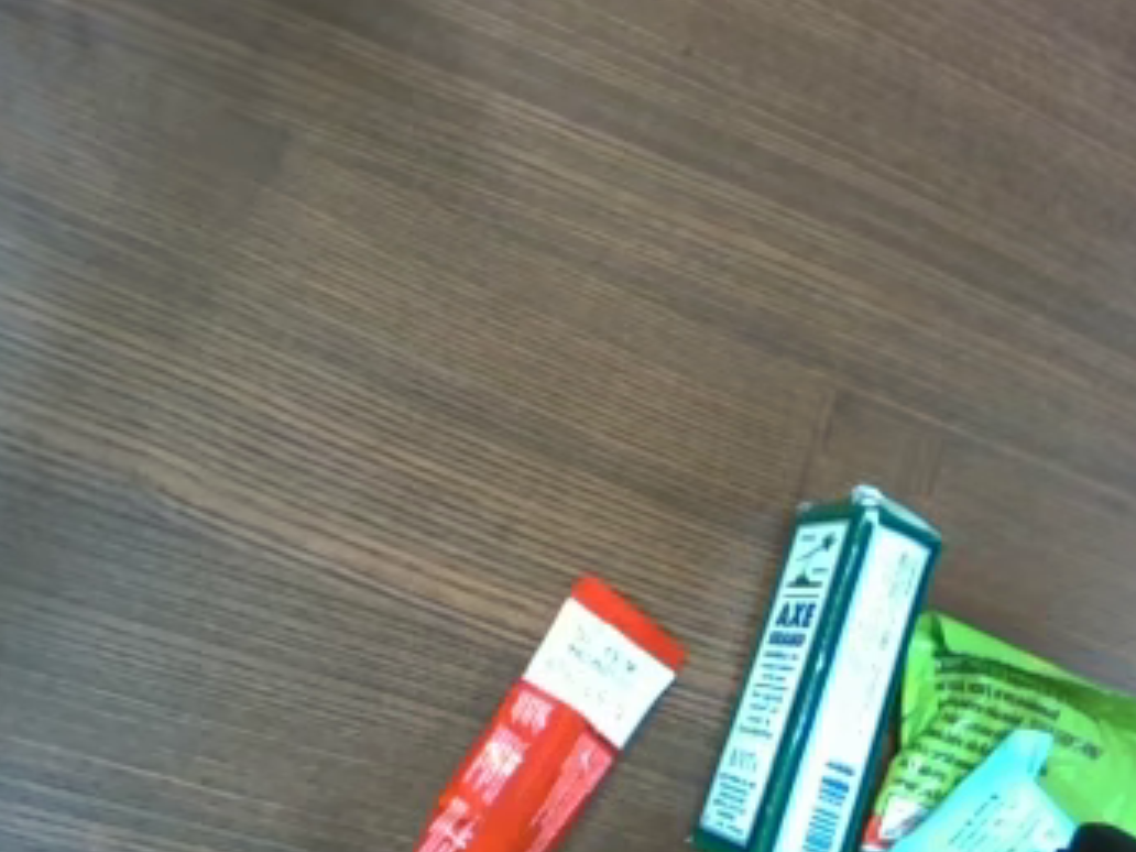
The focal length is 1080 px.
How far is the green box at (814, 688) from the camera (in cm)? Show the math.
Actual span ≈ 3.8 cm
Endpoints: (748, 667), (895, 715)
Apparent span = sqrt((895 - 748)^2 + (715 - 667)^2) = 155 px
Depth = focal length * actual span / apparent span = 1080 * 3.8 / 155 = 26.5 cm
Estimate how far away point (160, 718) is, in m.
0.246
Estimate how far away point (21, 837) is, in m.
0.236
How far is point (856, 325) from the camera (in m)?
0.307
